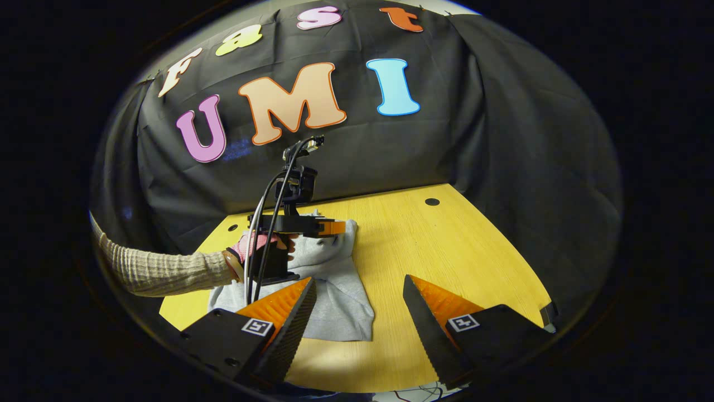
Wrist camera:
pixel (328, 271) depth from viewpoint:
39.5 cm.
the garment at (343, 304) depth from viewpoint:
30.7 cm.
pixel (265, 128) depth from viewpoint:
53.9 cm.
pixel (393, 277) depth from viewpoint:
36.7 cm.
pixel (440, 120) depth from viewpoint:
61.0 cm.
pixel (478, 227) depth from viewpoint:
46.8 cm.
